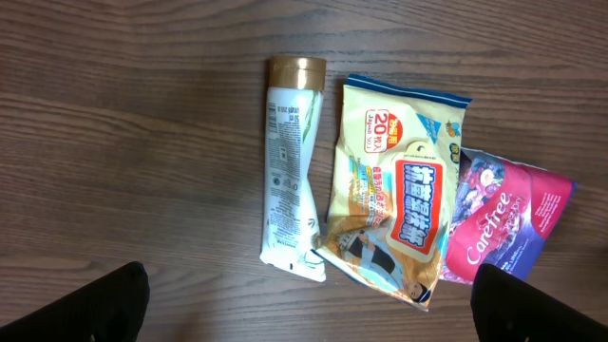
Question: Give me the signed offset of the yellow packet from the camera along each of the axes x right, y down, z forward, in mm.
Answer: (83, -22, 277)

